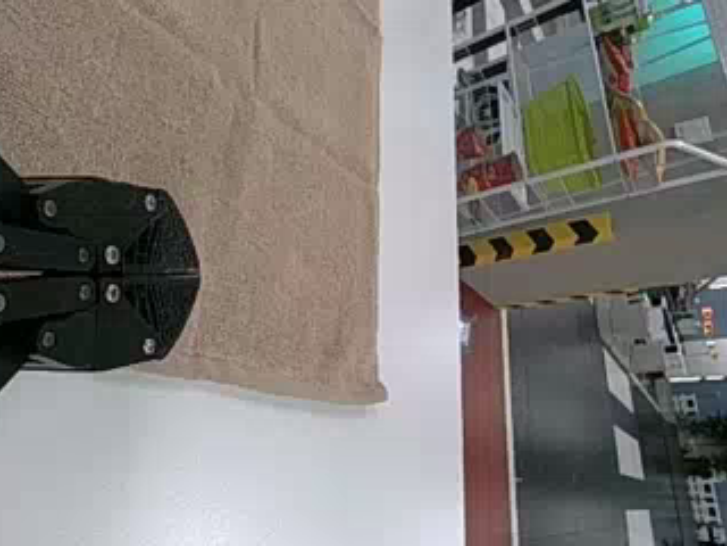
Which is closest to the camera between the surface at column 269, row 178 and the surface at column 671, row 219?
The surface at column 269, row 178 is nearer the lens.
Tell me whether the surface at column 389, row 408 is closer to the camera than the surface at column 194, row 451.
nope
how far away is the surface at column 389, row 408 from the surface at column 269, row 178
~0.21m
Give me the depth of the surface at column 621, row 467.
Estimated at 5.54m.
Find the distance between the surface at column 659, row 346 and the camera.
I'd say 7.36m.
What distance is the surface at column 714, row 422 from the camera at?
Approximately 11.35m.
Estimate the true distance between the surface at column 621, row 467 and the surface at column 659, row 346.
It comes to 2.62m.
